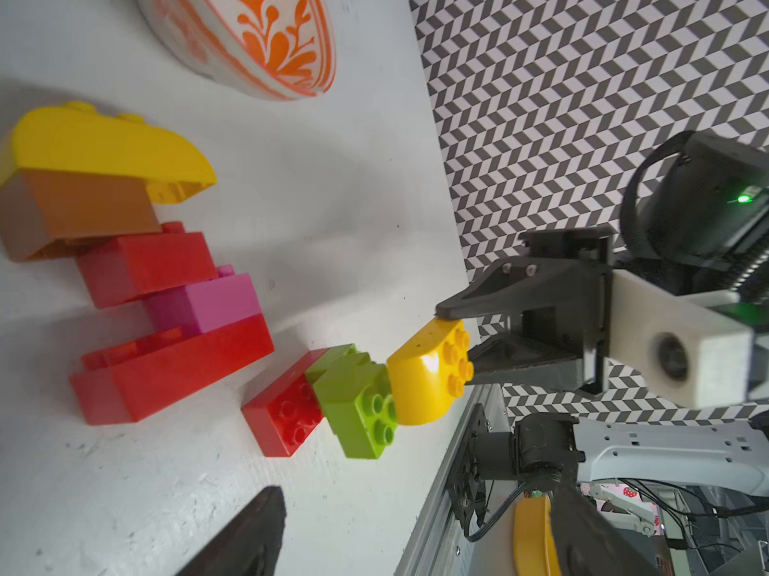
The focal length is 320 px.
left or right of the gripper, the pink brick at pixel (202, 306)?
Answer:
My answer: left.
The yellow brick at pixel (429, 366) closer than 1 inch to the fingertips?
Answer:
No.
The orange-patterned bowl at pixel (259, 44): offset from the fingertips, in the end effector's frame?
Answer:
The gripper should go 3.5 inches left, 5.3 inches up and 7.3 inches forward.
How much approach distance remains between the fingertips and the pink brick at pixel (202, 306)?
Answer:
Around 2.3 inches to go.
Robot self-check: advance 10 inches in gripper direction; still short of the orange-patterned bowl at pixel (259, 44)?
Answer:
No.
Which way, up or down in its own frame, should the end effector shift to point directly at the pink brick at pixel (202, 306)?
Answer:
In the gripper's frame, pointing straight at the pink brick at pixel (202, 306) requires the gripper to move up.
